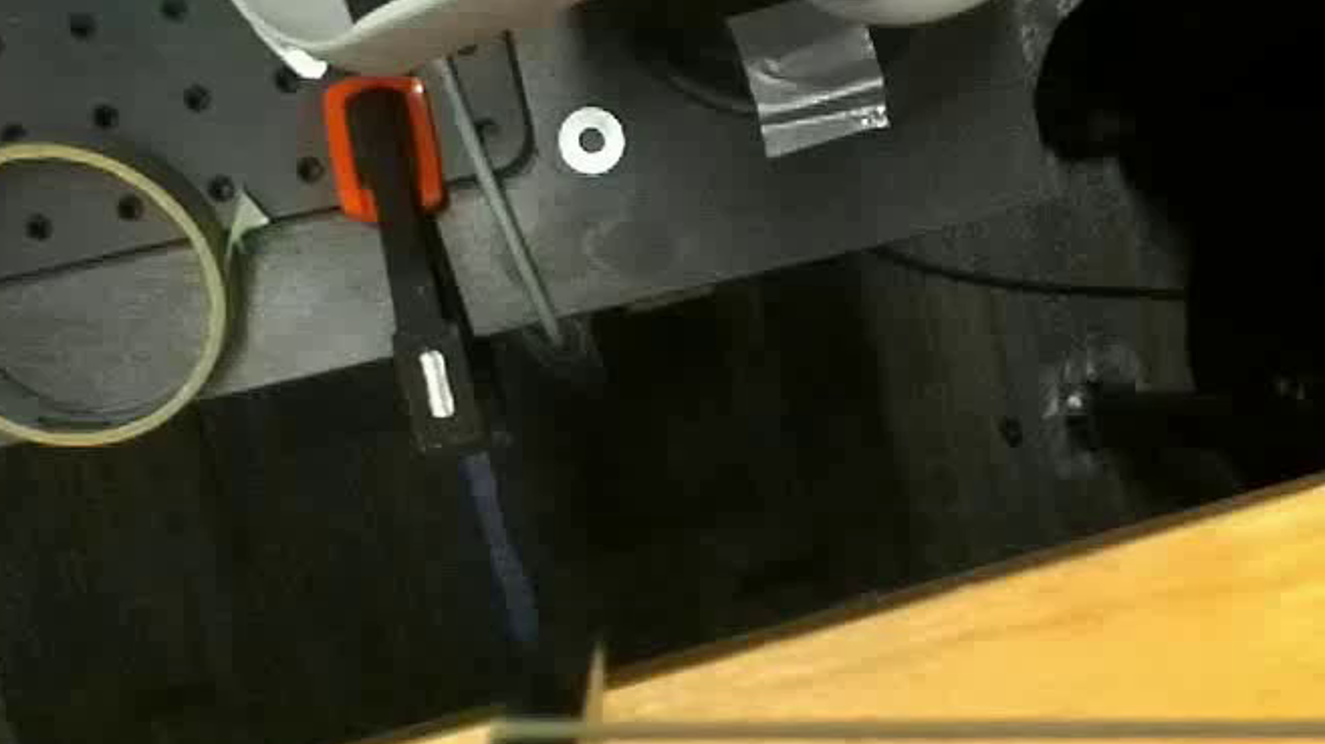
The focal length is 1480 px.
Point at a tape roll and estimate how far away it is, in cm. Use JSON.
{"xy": [31, 416], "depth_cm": 40.2}
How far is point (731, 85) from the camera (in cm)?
40.9
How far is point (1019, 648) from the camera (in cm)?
42.7
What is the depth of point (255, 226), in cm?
40.2
